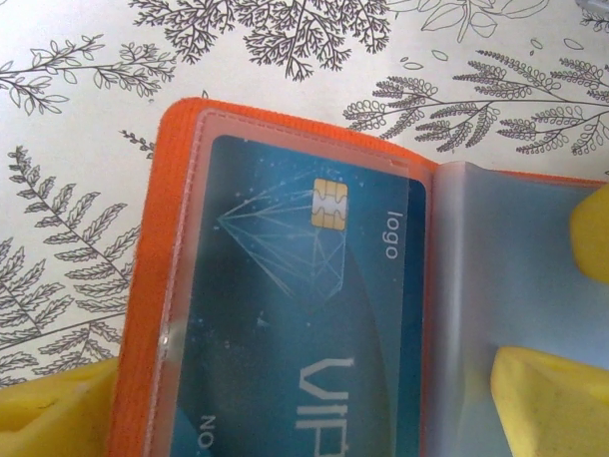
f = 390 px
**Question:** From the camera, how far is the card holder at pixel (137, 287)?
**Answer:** about 7.4 centimeters

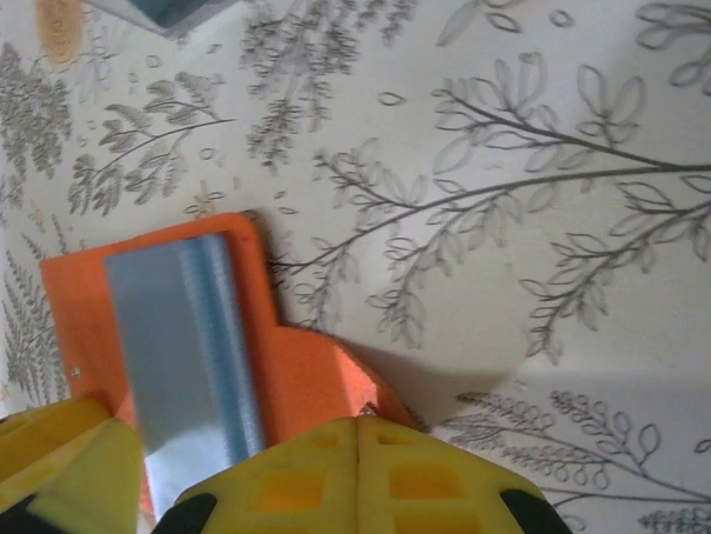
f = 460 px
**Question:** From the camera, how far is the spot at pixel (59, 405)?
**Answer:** about 17.9 centimeters

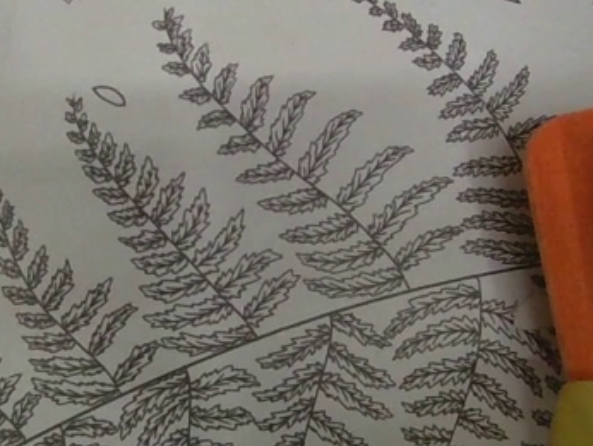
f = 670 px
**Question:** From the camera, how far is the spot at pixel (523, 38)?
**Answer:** about 11.4 centimeters

